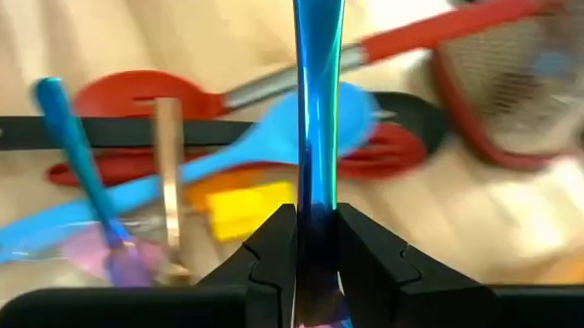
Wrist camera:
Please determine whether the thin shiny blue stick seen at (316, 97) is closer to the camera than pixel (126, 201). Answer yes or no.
yes
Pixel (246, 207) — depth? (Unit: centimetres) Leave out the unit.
22.9
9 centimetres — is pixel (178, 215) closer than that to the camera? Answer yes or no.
no
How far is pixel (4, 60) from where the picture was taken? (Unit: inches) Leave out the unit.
10.2
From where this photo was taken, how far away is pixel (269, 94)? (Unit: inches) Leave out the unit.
9.6
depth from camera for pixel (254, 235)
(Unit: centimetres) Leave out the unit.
8.1
